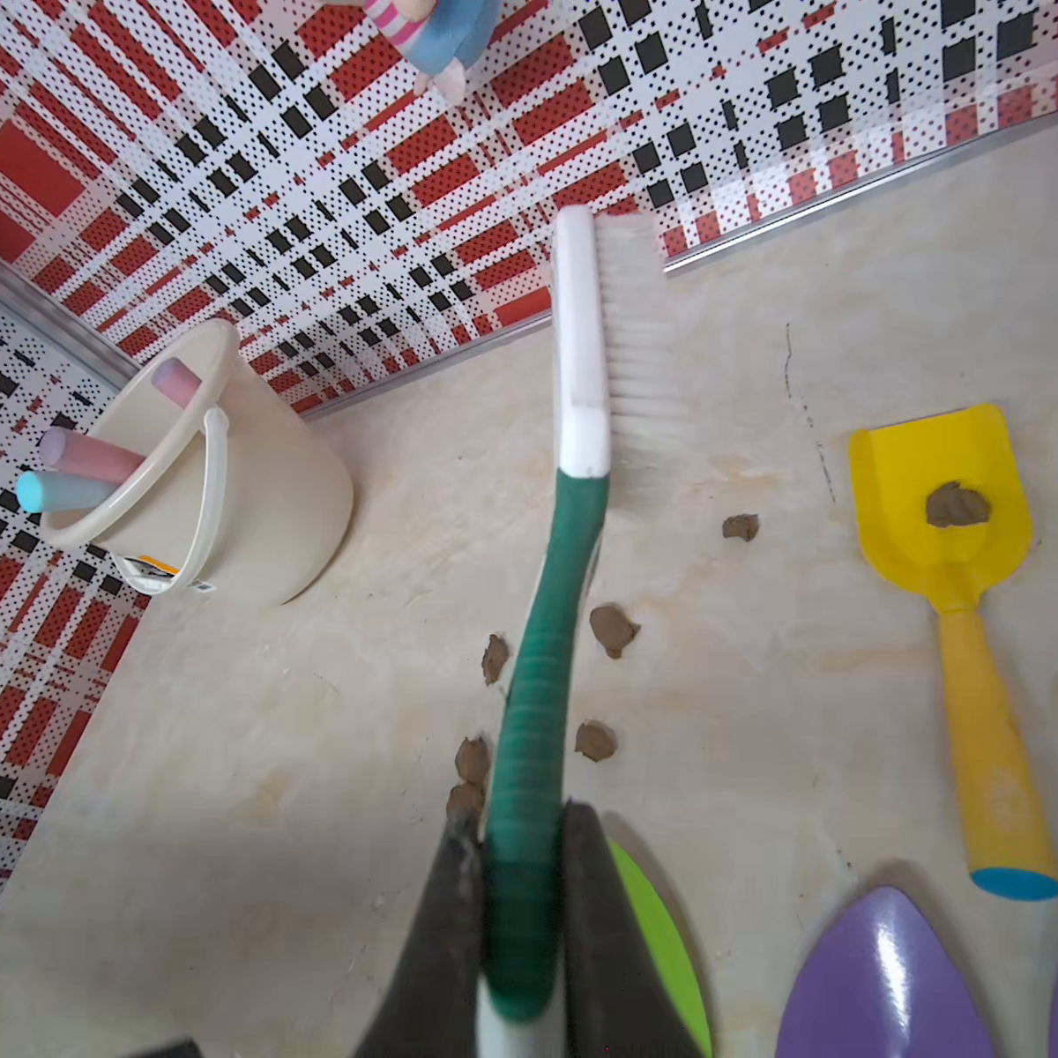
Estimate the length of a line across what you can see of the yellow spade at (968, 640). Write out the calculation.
Real size ≈ 20.2 cm
Opposite edges: (921, 419), (1025, 900)
Apparent size = √((1025 − 921)² + (900 − 419)²) = 492 px
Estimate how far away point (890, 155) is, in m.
0.467
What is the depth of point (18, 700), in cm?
64.9
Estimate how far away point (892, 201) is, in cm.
42.7
